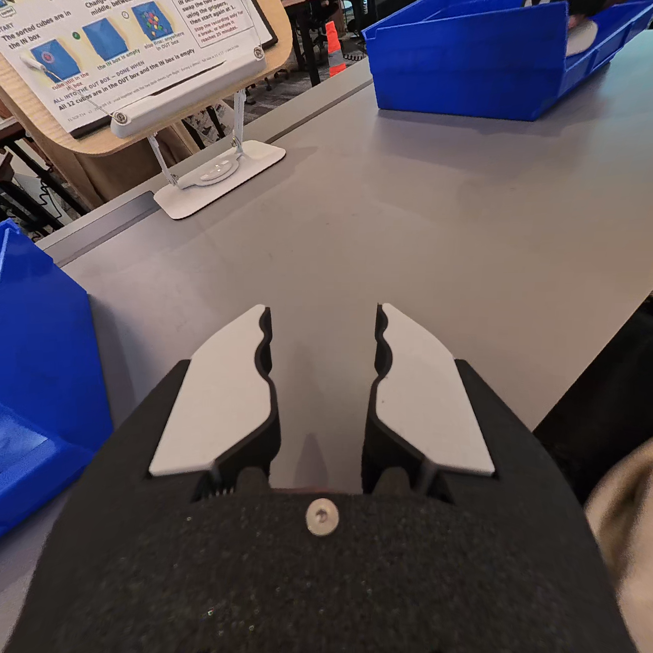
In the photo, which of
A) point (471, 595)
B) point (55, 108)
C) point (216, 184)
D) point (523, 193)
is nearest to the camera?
point (471, 595)

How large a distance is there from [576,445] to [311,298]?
28.6cm

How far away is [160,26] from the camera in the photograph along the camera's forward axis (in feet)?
1.045

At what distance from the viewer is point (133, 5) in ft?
1.005

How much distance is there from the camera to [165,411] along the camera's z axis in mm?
73

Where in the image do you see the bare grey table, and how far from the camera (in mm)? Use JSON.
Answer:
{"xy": [424, 230], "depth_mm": 274}

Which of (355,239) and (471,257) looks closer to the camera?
(471,257)

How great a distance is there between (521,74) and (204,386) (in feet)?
1.505

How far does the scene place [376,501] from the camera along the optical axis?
0.051 meters

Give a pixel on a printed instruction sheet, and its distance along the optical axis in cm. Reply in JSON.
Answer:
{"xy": [116, 46], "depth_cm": 30.6}

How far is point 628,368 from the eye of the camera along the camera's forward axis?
285 millimetres

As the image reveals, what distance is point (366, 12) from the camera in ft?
7.732

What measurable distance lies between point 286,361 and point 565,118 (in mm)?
432

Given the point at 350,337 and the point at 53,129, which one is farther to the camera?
the point at 53,129

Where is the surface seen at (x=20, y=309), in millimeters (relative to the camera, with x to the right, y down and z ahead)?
(-233, -13, 208)

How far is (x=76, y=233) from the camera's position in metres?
0.507

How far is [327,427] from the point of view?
18.4cm

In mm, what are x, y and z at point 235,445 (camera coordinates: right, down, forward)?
(-21, 28, 65)

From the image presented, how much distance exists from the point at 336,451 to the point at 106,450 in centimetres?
13.4
